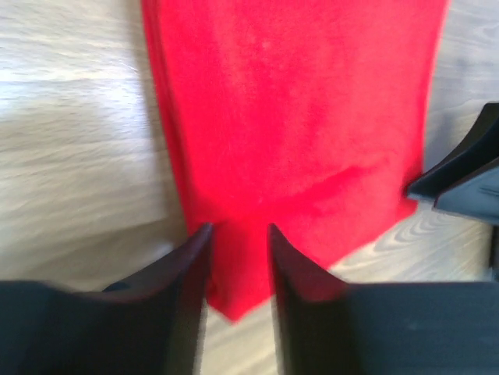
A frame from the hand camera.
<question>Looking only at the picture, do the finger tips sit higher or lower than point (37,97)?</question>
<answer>lower</answer>
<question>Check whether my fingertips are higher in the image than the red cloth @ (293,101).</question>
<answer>no</answer>
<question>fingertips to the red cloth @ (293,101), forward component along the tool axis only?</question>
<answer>8.2 centimetres</answer>
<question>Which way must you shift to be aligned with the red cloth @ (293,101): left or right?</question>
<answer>right</answer>
